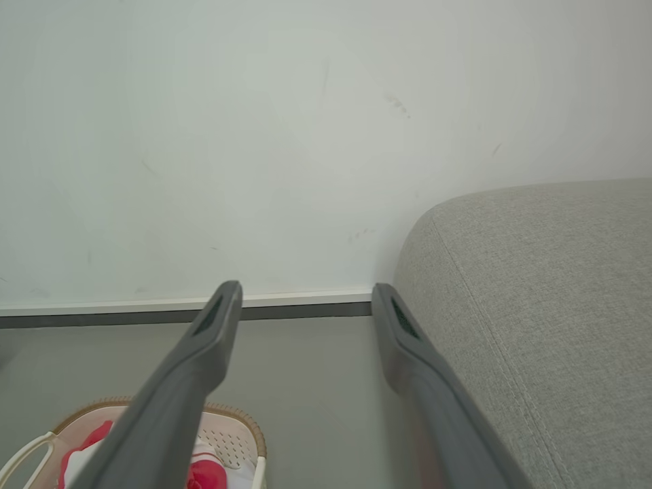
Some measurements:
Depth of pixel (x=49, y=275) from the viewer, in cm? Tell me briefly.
In camera coordinates, pixel (x=49, y=275) has a depth of 71.2 centimeters.
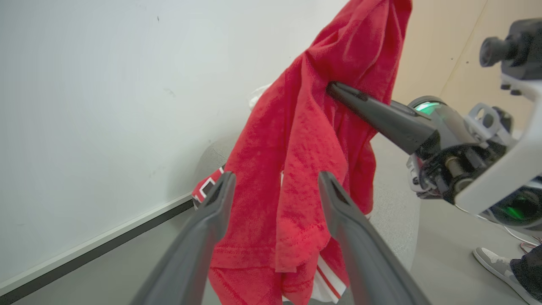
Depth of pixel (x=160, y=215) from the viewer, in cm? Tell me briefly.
In camera coordinates, pixel (x=160, y=215) has a depth of 68.5 centimeters.
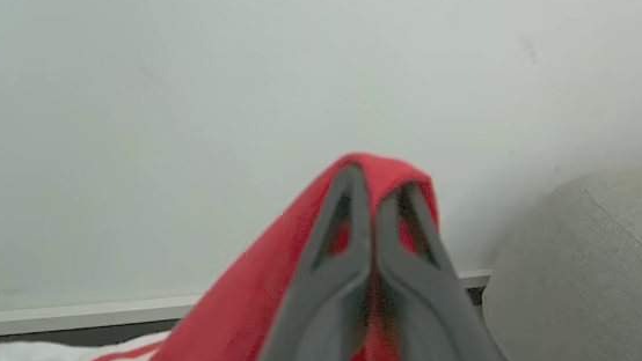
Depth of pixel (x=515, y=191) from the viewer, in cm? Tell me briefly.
In camera coordinates, pixel (x=515, y=191) has a depth of 81.0 centimeters.
